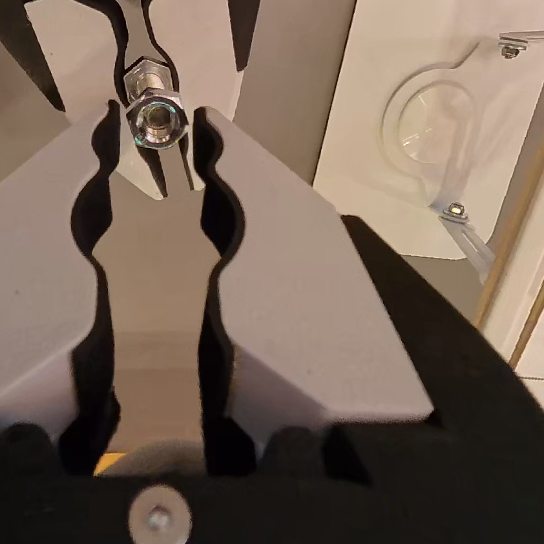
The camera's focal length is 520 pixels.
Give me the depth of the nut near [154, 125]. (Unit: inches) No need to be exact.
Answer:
Around 6 inches.
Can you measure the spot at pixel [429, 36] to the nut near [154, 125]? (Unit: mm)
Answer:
Around 324 millimeters.
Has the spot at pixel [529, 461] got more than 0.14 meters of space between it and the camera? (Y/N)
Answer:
N.
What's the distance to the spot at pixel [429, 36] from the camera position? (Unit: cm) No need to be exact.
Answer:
Around 40 centimeters.
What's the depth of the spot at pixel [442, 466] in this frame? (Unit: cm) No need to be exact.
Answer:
Around 7 centimeters.
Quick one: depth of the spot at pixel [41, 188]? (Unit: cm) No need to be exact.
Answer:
Around 9 centimeters.
